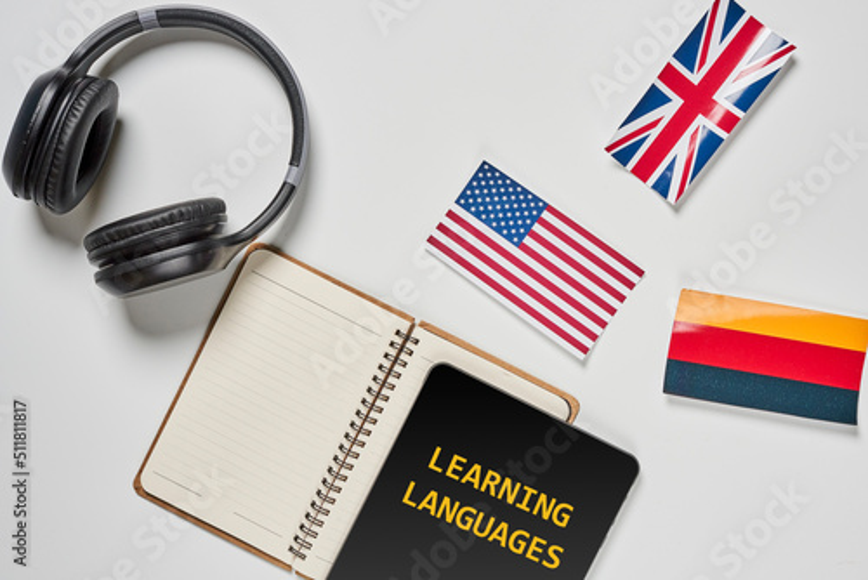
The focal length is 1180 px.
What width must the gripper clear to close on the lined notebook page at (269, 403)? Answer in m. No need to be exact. Roughly 0.10 metres.
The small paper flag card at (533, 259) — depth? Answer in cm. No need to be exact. About 75 centimetres from the camera.
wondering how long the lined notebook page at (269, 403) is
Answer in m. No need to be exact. Around 0.17 metres, longest side.
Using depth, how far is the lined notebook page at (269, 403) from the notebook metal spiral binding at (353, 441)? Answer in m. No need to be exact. Roughly 0.06 metres.
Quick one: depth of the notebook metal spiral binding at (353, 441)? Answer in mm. Somewhere near 751 millimetres.
